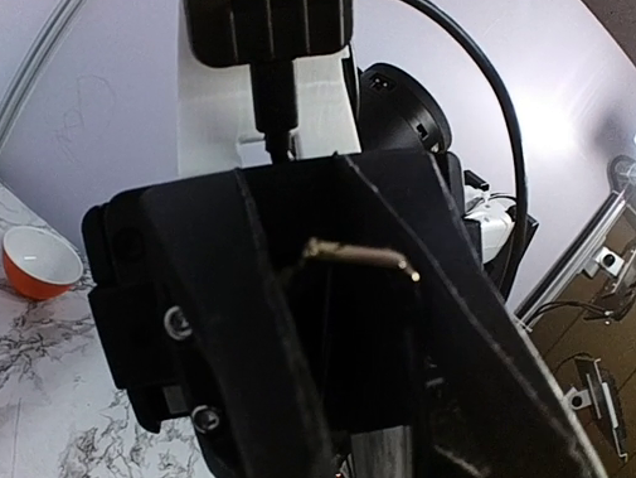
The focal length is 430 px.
**Question:** Which is at a greater distance from the camera, the spot at [208, 87] or the spot at [598, 81]?
**Answer:** the spot at [598, 81]

**Question:** which one is more distant the spot at [198, 237] or the spot at [592, 283]
**Answer:** the spot at [592, 283]

**Question:** I'd like to know the distance between the spot at [19, 100] and the spot at [58, 279]. I need it in centimeters.
**Answer:** about 41.8 centimetres

